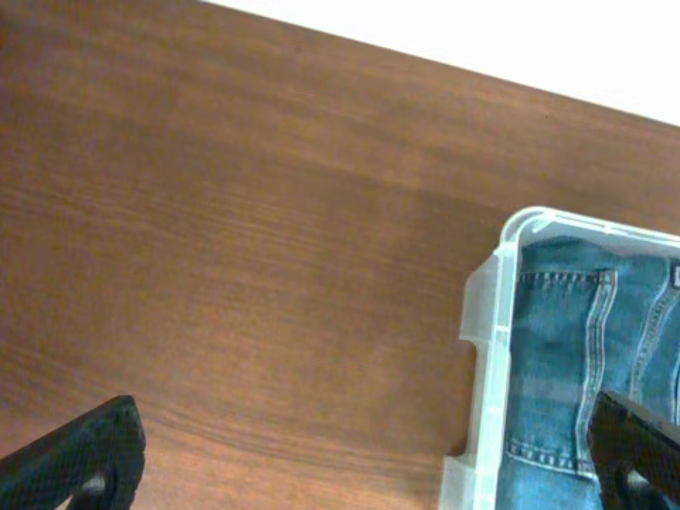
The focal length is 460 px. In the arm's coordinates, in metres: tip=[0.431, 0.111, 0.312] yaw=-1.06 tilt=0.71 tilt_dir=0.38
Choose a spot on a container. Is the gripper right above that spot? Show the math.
Container: pixel (536, 224)
Spot straight below the gripper: (326, 383)
Error right in the picture ≈ 0.140 m
Error up in the picture ≈ 0.112 m
Picture right, in the arm's axes = (cos(yaw), sin(yaw)) = (cos(-1.06), sin(-1.06)) = (0.489, -0.872)
Picture up, in the arm's axes = (-sin(yaw), cos(yaw)) = (0.872, 0.489)
Move = error right × picture right + error up × picture up = 0.140 × (0.489, -0.872) + 0.112 × (0.872, 0.489) = (0.166, -0.067) m
New position = tip + move = (0.431, 0.111) + (0.166, -0.067) = (0.597, 0.044) m
Distance to move = √(0.166² + (-0.067)²) = 0.179 m
Lined up (within 0.02 m)? 0.179 ≥ 0.02, so no
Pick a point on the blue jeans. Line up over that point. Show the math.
Blue jeans: pixel (633, 325)
Spot straight below the gripper: (326, 383)
Error right in the picture ≈ 0.213 m
Error up in the picture ≈ 0.043 m
Picture right, in the arm's axes = (cos(yaw), sin(yaw)) = (cos(-1.06), sin(-1.06)) = (0.489, -0.872)
Picture up, in the arm's axes = (-sin(yaw), cos(yaw)) = (0.872, 0.489)
Move = error right × picture right + error up × picture up = 0.213 × (0.489, -0.872) + 0.043 × (0.872, 0.489) = (0.142, -0.165) m
New position = tip + move = (0.431, 0.111) + (0.142, -0.165) = (0.573, -0.054) m
Distance to move = √(0.142² + (-0.165)²) = 0.218 m
Lined up before moving (within 0.02 m)? 0.218 ≥ 0.02, so no
